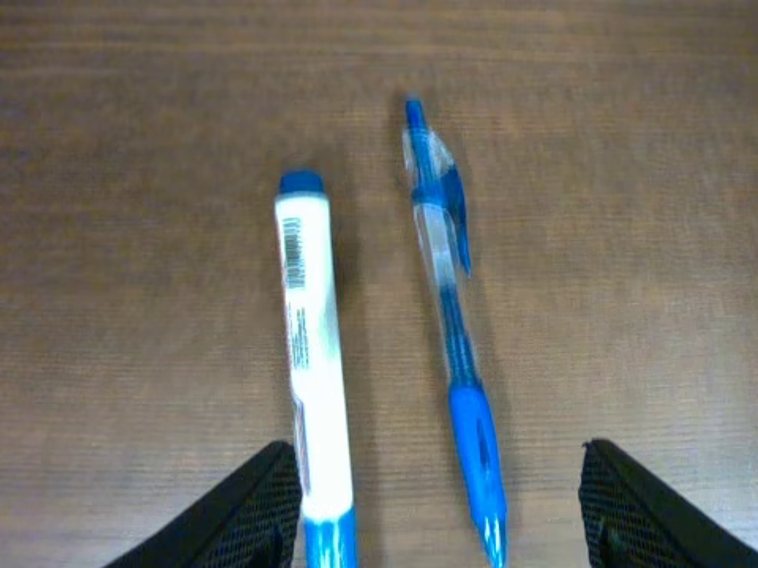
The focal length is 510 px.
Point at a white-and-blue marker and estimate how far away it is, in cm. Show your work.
Position in the image: (299, 204)
Opposite edges: (291, 372), (341, 367)
Apparent size = √((341 − 291)² + (372 − 367)²) = 50 px
Real size ≈ 1.4 cm
Distance from the camera = focal length × real size ÷ apparent size = 510 × 1.4 ÷ 50 = 14.3 cm
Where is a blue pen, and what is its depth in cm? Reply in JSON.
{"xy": [439, 202], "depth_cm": 15.5}
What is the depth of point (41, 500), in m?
0.163
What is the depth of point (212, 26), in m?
0.168
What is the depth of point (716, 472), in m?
0.159
